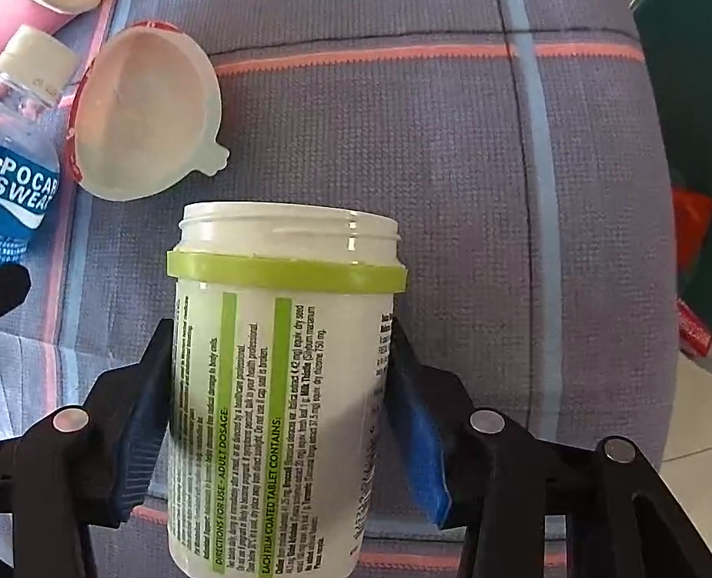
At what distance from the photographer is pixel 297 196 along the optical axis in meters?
0.14

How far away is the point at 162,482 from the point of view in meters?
0.14

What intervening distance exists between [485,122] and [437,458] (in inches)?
3.96

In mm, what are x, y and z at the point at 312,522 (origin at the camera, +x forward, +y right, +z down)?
(95, -8, 52)

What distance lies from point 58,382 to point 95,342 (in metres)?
0.03

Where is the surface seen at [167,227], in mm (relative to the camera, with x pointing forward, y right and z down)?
(151, -64, -20)

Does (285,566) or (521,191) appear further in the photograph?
(521,191)

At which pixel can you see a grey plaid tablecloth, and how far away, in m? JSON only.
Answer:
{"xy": [442, 21], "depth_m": 0.141}

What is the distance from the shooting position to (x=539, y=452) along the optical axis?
0.08 meters

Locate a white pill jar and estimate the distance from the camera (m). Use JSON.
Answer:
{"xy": [281, 407], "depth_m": 0.090}

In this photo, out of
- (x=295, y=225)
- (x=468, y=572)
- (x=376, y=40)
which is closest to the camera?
(x=468, y=572)

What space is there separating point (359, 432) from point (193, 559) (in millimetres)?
51

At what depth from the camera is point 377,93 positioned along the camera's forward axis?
14.3cm

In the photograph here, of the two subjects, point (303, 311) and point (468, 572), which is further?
point (303, 311)

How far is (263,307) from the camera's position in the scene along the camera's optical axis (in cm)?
8.8

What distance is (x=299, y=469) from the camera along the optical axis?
0.304ft

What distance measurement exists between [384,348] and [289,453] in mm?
30

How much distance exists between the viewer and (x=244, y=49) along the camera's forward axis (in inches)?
5.97

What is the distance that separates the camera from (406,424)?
0.327ft
